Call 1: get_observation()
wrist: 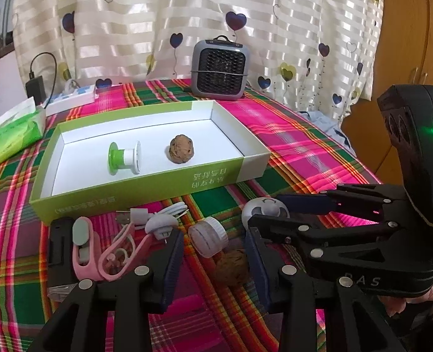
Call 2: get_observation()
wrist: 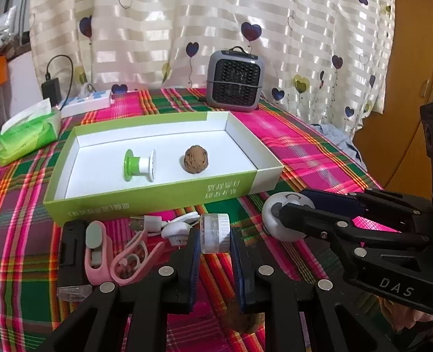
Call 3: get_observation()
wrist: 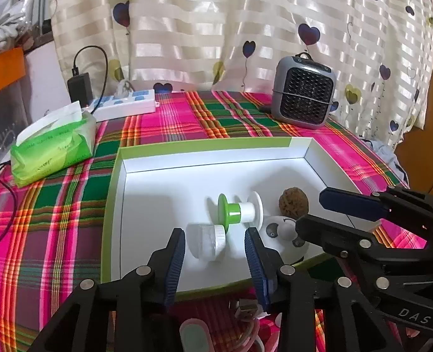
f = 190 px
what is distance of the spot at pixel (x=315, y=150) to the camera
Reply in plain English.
It's about 0.233 meters away.
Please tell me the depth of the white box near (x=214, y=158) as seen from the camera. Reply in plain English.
0.220 meters, roughly.
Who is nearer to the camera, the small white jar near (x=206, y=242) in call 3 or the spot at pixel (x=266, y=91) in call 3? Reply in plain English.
The small white jar near (x=206, y=242) in call 3 is closest.
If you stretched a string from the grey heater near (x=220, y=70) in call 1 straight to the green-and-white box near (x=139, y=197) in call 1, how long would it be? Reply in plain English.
About 0.317 meters, straight-line.
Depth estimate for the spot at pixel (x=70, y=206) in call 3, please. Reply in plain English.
Its depth is about 0.161 meters.
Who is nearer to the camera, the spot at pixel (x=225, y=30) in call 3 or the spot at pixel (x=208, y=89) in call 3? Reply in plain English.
The spot at pixel (x=225, y=30) in call 3 sits closer.
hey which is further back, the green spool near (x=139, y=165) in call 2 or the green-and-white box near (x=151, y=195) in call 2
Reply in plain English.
I think the green spool.
